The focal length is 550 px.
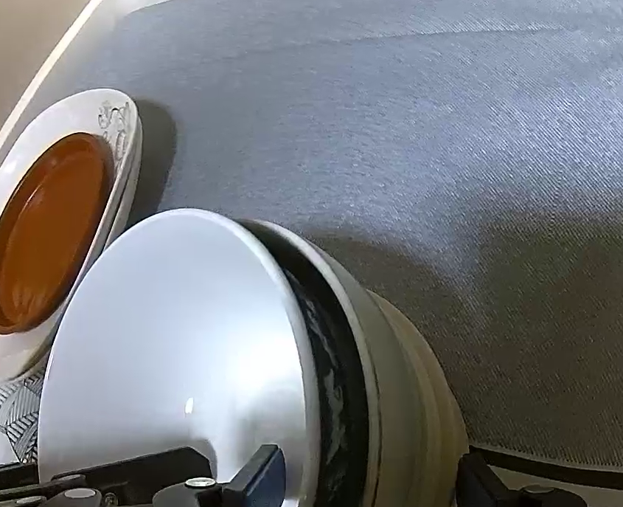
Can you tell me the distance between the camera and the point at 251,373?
17.7 centimetres

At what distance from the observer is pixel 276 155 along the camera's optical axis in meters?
0.30

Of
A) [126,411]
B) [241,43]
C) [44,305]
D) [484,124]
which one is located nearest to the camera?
[126,411]

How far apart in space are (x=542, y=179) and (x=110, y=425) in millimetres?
189

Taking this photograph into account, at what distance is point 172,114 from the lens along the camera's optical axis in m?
0.37

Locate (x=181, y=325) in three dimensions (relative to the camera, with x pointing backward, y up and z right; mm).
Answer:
(-174, -23, -43)

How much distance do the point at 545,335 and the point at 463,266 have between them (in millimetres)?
45

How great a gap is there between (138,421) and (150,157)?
0.754 ft

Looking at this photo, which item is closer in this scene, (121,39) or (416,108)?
(416,108)

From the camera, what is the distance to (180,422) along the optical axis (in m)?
0.18

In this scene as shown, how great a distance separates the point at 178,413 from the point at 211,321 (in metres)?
0.04

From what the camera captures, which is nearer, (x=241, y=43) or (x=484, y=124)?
(x=484, y=124)

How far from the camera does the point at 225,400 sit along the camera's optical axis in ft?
0.59

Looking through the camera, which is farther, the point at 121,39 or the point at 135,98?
the point at 121,39

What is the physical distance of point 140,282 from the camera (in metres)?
0.17

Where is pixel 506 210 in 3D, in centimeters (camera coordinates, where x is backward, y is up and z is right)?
(-21.2, 1.9, 7.8)

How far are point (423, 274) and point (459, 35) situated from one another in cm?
14.1

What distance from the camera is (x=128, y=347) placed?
0.17 metres

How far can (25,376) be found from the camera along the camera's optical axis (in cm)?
31.3

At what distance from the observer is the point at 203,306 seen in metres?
0.17

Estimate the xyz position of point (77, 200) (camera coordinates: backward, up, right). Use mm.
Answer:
(-364, 42, -166)

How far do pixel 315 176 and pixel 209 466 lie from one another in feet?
0.50

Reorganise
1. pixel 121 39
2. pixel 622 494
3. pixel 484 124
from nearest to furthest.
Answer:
pixel 622 494 → pixel 484 124 → pixel 121 39
